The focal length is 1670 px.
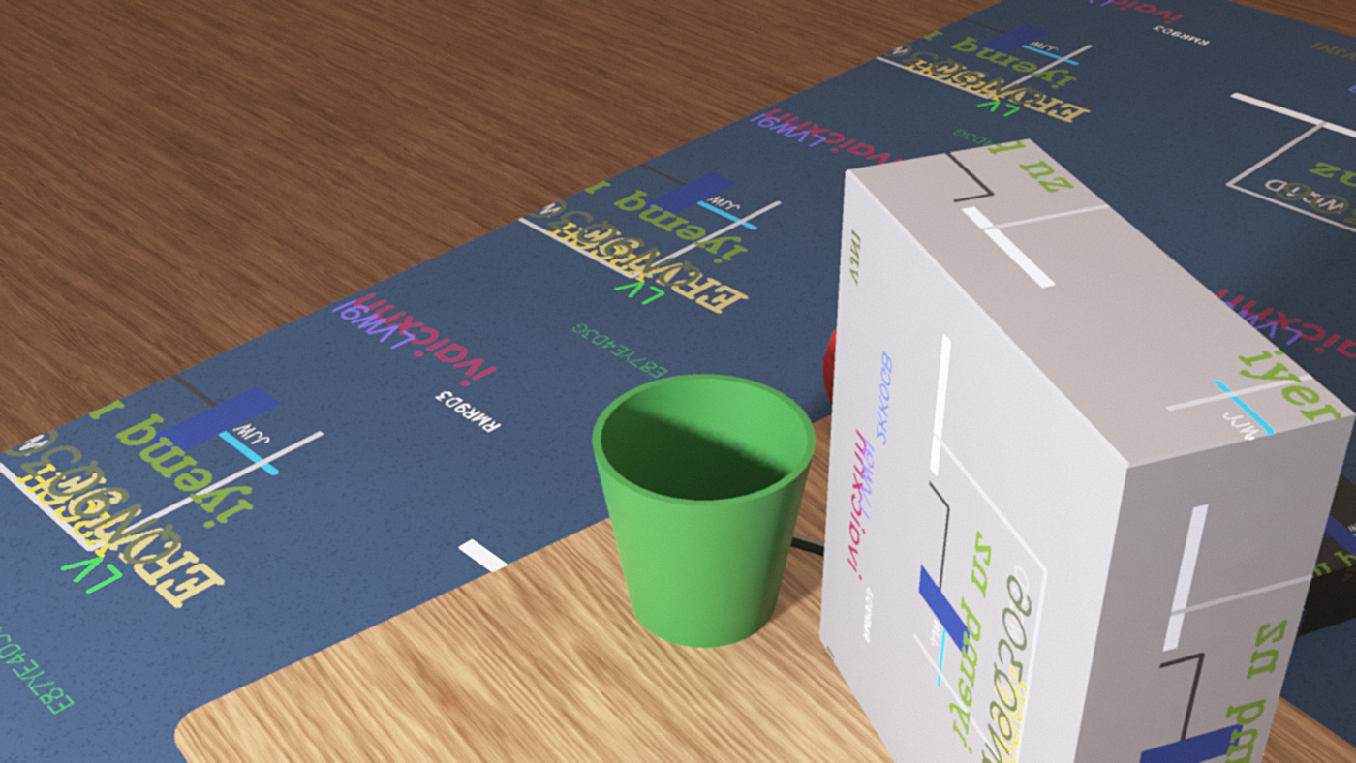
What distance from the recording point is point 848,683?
59.7 cm

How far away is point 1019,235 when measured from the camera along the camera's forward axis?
0.475m

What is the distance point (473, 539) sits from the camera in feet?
2.194

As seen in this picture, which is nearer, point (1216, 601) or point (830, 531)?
point (1216, 601)

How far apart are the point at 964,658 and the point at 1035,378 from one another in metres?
0.113

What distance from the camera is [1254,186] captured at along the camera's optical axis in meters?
0.914

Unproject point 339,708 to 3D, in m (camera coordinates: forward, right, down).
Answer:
(0.592, -0.120, 0.116)

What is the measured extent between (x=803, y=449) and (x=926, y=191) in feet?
0.437

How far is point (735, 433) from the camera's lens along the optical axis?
63.3cm

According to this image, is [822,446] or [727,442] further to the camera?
[822,446]

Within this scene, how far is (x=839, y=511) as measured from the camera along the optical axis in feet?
1.879

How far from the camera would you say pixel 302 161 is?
244.4cm

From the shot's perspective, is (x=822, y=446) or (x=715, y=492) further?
(x=822, y=446)

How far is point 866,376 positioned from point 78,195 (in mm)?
2064

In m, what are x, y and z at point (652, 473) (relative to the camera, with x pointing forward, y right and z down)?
(0.636, -0.010, 0.035)

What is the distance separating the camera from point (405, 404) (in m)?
0.747

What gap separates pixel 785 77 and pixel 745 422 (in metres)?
2.113
